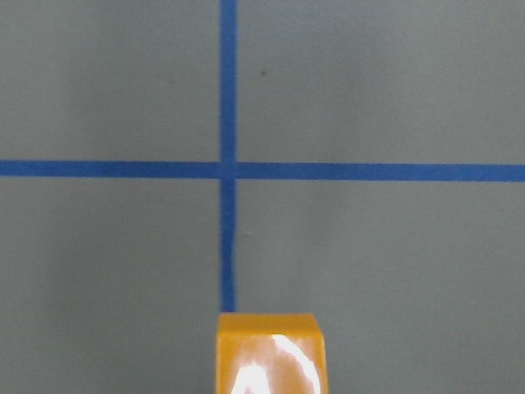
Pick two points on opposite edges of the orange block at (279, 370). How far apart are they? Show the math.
Actual size: about 3.1 cm
Edges: (216, 370), (326, 370)
Apparent size = 326 - 216 = 110 px
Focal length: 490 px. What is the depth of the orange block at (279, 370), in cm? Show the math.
Depth = focal length * actual size / apparent size = 490 * 3.1 / 110 = 13.8 cm
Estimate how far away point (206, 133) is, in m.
0.293
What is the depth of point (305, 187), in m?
0.291
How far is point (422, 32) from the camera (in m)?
0.282
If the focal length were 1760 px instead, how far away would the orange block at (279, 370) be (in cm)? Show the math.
Depth = focal length * actual size / apparent size = 1760 * 3.1 / 110 = 49.6 cm
